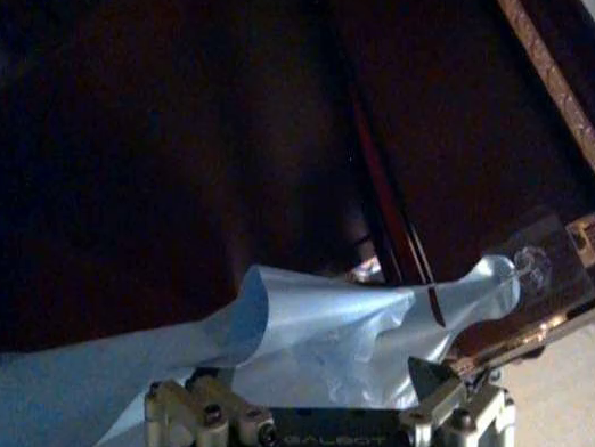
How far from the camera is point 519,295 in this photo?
26.4cm

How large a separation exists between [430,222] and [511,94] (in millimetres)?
104

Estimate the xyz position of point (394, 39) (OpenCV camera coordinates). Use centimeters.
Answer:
(9.0, -12.7, 34.5)

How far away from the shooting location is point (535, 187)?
0.923 ft

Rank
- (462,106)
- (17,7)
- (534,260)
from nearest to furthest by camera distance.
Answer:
1. (534,260)
2. (462,106)
3. (17,7)

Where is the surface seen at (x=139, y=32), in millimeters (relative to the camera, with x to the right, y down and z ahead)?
(-192, -174, 460)

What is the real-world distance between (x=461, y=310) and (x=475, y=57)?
0.546 ft

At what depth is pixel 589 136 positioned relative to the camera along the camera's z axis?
0.27 meters

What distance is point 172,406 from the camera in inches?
5.29

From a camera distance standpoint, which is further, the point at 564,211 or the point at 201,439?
the point at 564,211

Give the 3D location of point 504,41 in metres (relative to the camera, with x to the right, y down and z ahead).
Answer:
(0.176, -0.116, 0.316)

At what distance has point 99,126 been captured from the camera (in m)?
0.47

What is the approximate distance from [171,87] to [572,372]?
2752 millimetres

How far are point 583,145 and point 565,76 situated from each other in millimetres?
46

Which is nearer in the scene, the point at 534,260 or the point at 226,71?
the point at 534,260

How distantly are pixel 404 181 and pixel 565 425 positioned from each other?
2636 millimetres

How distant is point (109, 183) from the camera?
0.47 metres

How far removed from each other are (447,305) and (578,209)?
0.360 ft

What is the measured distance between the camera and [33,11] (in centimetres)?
78.4

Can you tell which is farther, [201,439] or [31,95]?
[31,95]

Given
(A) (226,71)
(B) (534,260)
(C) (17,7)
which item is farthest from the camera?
(C) (17,7)

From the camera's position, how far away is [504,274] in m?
0.26

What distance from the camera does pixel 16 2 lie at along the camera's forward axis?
76.8 centimetres
